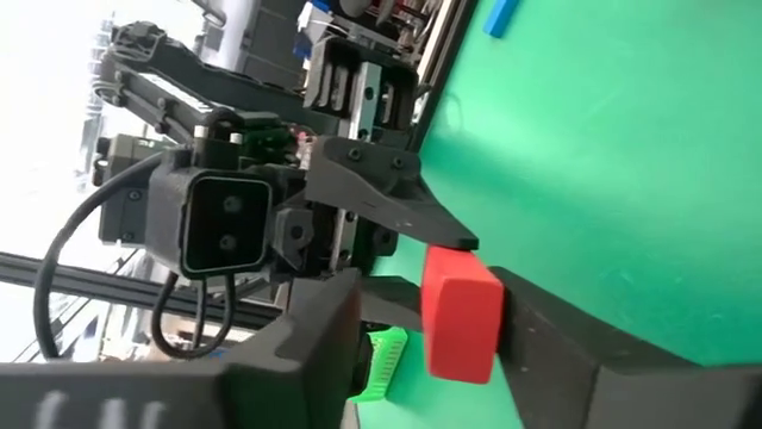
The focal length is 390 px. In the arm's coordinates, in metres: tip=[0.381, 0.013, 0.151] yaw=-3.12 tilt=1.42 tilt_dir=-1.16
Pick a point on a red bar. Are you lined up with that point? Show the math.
Red bar: pixel (458, 312)
Going straight down, the gripper lands at: (430, 284)
Gap right in the picture ≈ 0.013 m
Gap up in the picture ≈ -0.016 m
Picture right, in the arm's axes = (cos(yaw), sin(yaw)) = (cos(-3.12), sin(-3.12)) = (-1.000, -0.022)
Picture up, in the arm's axes = (-sin(yaw), cos(yaw)) = (0.022, -1.000)
Move = gap right × picture right + gap up × picture up = 0.013 × (-1.000, -0.022) + (-0.016) × (0.022, -1.000) = (-0.013, 0.016) m
Goal = tip + move = (0.381, 0.013) + (-0.013, 0.016) = (0.368, 0.029) m
Distance to move = √((-0.013)² + 0.016²) = 0.021 m
Lined up (within 0.02 m)? 0.021 ≥ 0.02, so no
